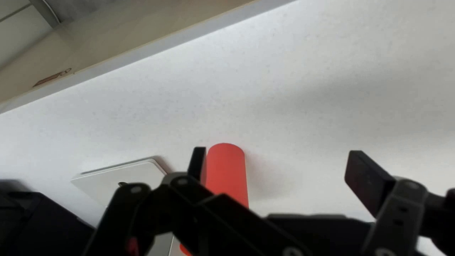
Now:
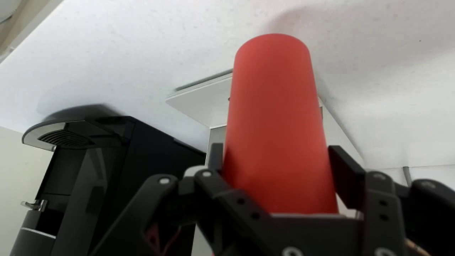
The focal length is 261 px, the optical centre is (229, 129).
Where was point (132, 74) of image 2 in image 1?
[49, 158]
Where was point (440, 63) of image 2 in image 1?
hidden
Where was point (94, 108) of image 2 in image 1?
[8, 182]
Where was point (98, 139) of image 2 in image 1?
[1, 211]
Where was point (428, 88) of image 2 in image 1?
hidden
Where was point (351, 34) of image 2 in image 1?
[189, 152]
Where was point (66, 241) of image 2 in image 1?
out of view
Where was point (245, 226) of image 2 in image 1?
on the gripper
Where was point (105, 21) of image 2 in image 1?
[37, 123]
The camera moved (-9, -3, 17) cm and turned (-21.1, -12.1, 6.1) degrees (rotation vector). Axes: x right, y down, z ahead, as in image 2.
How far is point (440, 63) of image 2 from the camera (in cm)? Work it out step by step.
In image 1: hidden, so can't triangulate
Estimated depth ≈ 25.7 cm
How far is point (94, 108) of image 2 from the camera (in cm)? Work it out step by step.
In image 1: (8, 182)
Lens distortion: small
Without the rotation = (8, 182) rotated by (21.1, 12.1, -6.1) degrees = (93, 101)
Parallax in y = 101 − 108 = -7 px, too small to triangulate
Estimated depth ≈ 45.1 cm
